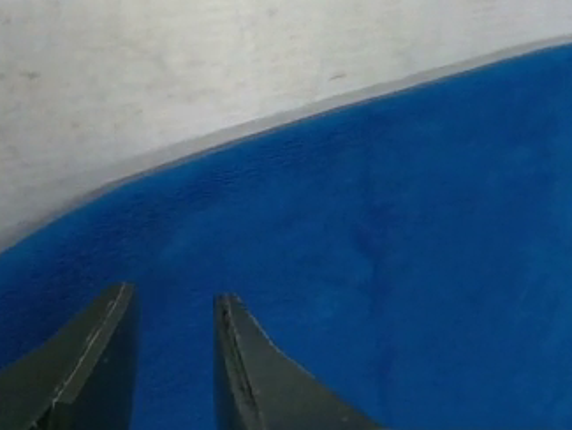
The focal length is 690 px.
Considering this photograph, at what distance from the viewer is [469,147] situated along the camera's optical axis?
0.851 feet

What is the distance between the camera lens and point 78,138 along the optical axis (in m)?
0.17

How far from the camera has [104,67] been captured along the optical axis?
0.572ft

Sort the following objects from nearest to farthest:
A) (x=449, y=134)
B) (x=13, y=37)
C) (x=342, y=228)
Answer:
(x=13, y=37) < (x=342, y=228) < (x=449, y=134)

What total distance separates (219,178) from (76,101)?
4.6cm

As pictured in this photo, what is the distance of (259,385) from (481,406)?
8.93 inches

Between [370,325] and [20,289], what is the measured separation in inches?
4.95

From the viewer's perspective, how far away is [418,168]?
0.802 ft

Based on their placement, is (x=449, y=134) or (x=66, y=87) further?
(x=449, y=134)

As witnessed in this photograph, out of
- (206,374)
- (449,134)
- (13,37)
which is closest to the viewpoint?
(13,37)

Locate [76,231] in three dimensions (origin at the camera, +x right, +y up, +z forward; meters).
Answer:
(-0.053, -0.004, 0.172)

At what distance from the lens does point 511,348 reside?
0.30 meters

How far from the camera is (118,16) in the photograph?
0.17m

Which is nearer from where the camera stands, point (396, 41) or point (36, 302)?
point (36, 302)

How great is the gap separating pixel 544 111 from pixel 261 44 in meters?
0.13

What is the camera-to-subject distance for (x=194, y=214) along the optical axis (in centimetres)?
19.3

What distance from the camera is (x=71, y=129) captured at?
0.563ft

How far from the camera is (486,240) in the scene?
27.6cm

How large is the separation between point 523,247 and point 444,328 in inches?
2.03

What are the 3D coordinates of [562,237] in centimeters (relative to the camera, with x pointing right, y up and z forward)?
(11.6, -0.9, 31.0)

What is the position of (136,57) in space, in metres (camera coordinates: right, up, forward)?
(-0.039, 0.041, 0.180)

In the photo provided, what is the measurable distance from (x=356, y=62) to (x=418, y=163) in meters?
0.04
